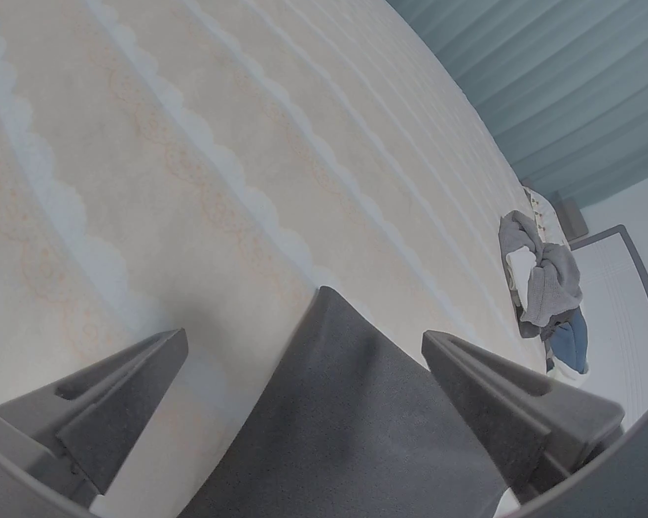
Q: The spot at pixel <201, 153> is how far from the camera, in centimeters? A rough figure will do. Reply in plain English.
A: In this image, the depth of the spot at pixel <201, 153> is roughly 11 centimeters.
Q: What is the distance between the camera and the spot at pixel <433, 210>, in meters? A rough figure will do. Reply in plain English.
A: From the viewpoint of this photo, the spot at pixel <433, 210> is 0.26 meters away.
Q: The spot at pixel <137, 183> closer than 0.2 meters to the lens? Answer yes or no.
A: yes
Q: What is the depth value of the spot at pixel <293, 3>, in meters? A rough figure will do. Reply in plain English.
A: The range from the camera to the spot at pixel <293, 3> is 0.22 meters.
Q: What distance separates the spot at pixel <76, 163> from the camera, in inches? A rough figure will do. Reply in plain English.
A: The depth of the spot at pixel <76, 163> is 3 inches.
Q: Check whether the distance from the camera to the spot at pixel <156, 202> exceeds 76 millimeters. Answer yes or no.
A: yes
